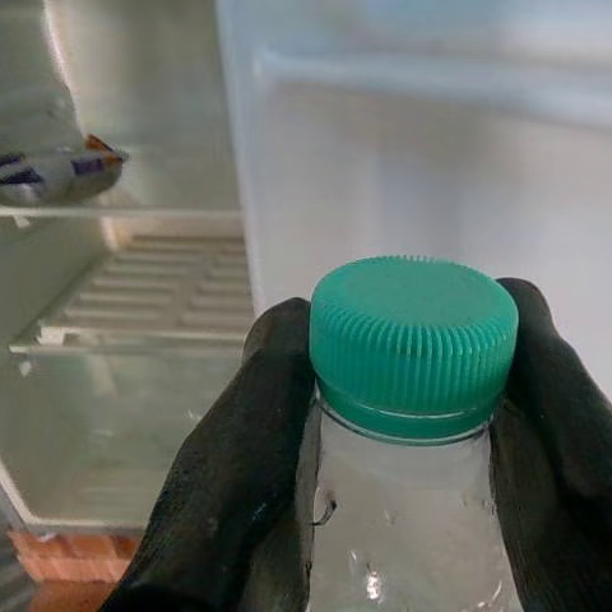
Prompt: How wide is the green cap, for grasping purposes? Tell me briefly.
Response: About 1.1 inches.

